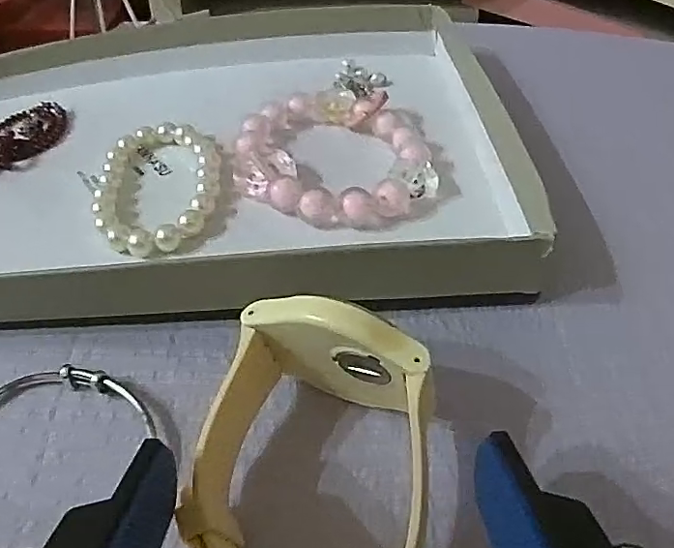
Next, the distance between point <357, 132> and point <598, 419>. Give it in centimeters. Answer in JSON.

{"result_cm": 15.6}

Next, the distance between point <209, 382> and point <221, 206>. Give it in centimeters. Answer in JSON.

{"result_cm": 7.8}

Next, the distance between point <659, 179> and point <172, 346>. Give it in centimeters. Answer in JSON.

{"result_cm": 20.4}

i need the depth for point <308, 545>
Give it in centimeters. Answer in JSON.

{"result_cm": 12.9}

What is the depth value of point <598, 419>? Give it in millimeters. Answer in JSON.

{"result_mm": 150}

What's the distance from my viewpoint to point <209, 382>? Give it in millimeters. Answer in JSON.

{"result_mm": 163}

